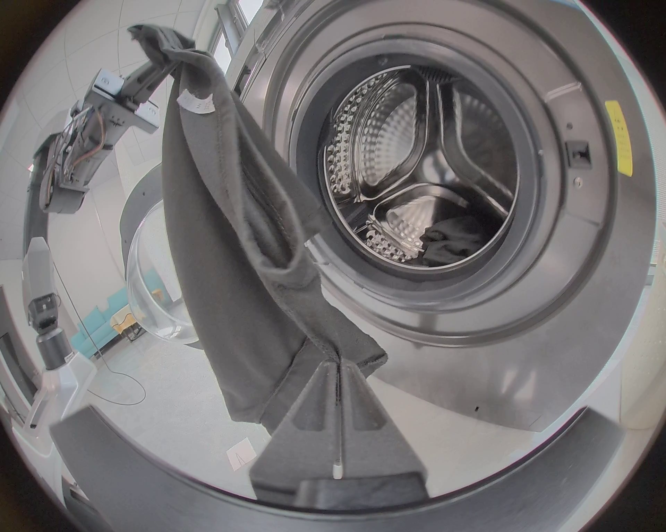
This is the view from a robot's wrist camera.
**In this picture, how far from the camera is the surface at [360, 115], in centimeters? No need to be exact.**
About 41 centimeters.

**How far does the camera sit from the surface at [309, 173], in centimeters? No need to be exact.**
Somewhere near 28 centimeters.

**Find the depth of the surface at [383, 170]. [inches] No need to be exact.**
Depth: 18 inches.

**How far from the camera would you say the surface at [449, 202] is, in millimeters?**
I'd estimate 373 millimeters.

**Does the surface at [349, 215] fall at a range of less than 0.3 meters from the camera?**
no

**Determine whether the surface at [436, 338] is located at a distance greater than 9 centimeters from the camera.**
yes

